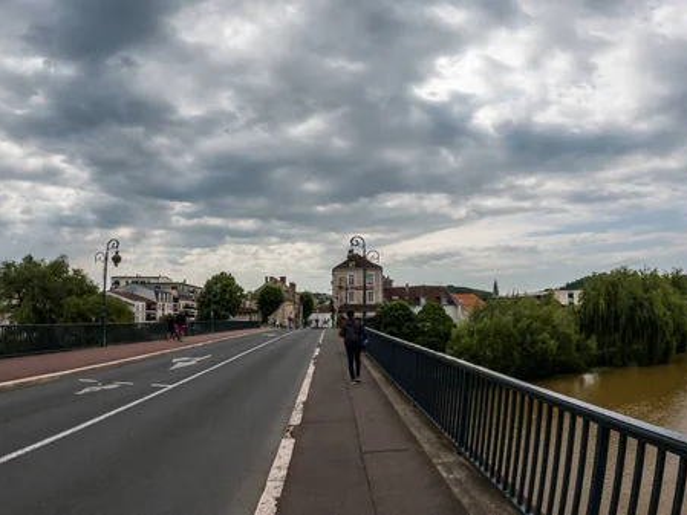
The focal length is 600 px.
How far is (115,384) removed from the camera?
13893 mm

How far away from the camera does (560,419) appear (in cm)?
415

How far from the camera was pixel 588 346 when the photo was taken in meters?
42.6

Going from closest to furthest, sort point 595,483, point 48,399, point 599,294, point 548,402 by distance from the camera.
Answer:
point 595,483, point 548,402, point 48,399, point 599,294

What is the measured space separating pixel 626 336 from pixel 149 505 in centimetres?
4404

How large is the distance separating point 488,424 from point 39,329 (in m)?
20.4

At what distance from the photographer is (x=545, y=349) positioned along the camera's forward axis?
3944cm

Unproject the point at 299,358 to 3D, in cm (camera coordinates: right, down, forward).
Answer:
(-177, 401, 2362)

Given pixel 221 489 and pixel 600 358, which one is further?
pixel 600 358

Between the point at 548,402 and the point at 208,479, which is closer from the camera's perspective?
the point at 548,402

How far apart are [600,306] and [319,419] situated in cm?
3895

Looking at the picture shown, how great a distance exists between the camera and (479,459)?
5.75 metres

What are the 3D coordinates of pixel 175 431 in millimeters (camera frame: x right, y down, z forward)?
(-2294, 2379, 8084)

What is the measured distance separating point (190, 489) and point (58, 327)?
20.5m

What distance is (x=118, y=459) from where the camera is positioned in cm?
645

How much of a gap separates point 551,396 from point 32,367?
16.0 metres

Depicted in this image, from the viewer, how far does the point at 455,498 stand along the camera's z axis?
194 inches

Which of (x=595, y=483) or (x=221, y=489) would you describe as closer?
(x=595, y=483)

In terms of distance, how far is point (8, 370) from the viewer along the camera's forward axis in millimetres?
15290

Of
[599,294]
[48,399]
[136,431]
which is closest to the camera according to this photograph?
[136,431]

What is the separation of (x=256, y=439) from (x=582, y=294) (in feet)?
139

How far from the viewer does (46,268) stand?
71431 mm

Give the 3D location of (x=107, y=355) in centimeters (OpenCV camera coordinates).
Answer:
(-872, 363, 2191)
